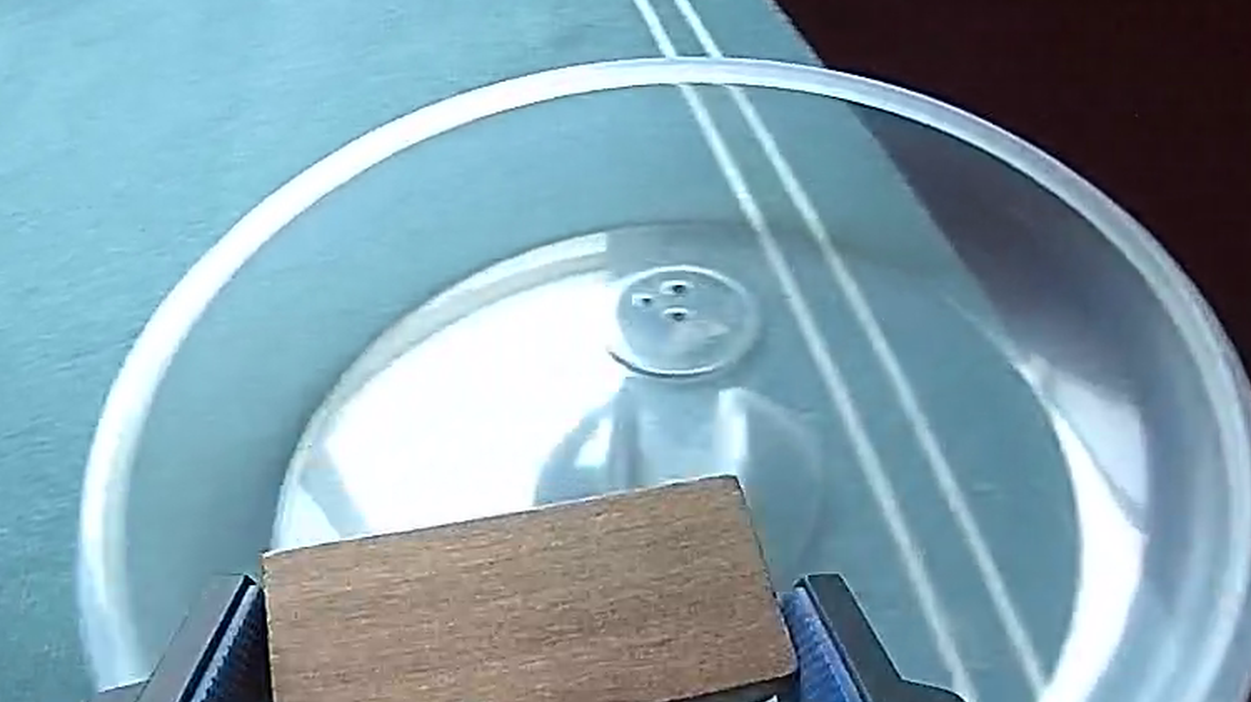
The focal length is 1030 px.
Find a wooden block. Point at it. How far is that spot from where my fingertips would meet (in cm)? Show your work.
Where the fingertips would meet: pixel (540, 612), depth ≈ 12.9 cm
Wooden block: pixel (631, 607), depth ≈ 11.5 cm
Forward = object depth - fingertip depth = 11.5 - 12.9 = -1.4 cm
Right of the fingertips ≈ 1.0 cm
Down from the fingertips ≈ -0.4 cm
Straight-line distance = √(forward² + right² + down²) = √((-1.4)² + 1.0² + (-0.4)²) = 1.8 cm
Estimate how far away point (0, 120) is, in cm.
37.7
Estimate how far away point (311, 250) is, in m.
0.24
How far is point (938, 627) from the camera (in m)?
0.18
